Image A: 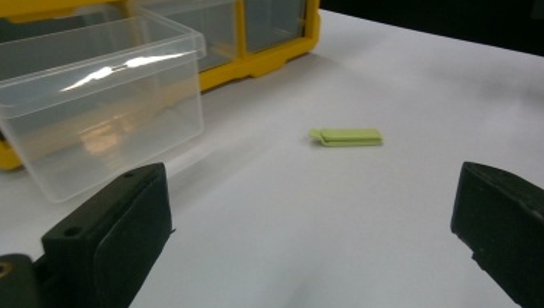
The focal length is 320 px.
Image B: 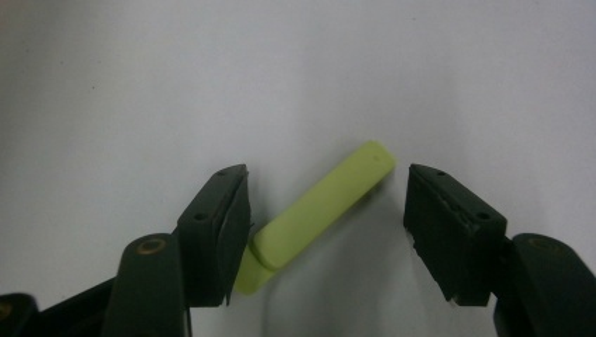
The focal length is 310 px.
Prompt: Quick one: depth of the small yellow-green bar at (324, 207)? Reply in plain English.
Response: The small yellow-green bar at (324, 207) sits 10.1 cm from the camera.

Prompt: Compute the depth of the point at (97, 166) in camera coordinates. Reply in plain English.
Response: The camera's distance to the point at (97, 166) comes out to 11.1 cm.

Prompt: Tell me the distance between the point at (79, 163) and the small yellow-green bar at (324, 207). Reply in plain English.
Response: Measured in 3D, the distance from the point at (79, 163) to the small yellow-green bar at (324, 207) is 9.1 cm.

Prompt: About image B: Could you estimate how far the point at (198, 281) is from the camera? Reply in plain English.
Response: In camera coordinates, the point at (198, 281) has a depth of 6.4 cm.

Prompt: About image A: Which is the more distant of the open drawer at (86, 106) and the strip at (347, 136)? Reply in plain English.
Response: Comparing the strip at (347, 136) and the open drawer at (86, 106), the more distant object is the strip.

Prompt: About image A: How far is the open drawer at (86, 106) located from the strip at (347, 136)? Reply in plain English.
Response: The strip at (347, 136) lies at a distance from the open drawer at (86, 106) of about 20.0 cm.

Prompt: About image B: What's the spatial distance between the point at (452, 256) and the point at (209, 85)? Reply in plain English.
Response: As the crow flies, the point at (452, 256) to the point at (209, 85) is 10.3 cm.

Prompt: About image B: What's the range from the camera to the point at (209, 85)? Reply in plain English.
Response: The range from the camera to the point at (209, 85) is 12.2 cm.

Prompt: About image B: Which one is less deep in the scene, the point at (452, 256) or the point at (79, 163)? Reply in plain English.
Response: Looking at the point at (452, 256) and the point at (79, 163), the camera sits closer to the point at (452, 256).

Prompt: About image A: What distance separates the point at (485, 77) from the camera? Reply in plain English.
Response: Measured from the camera, the point at (485, 77) is 40.3 cm away.

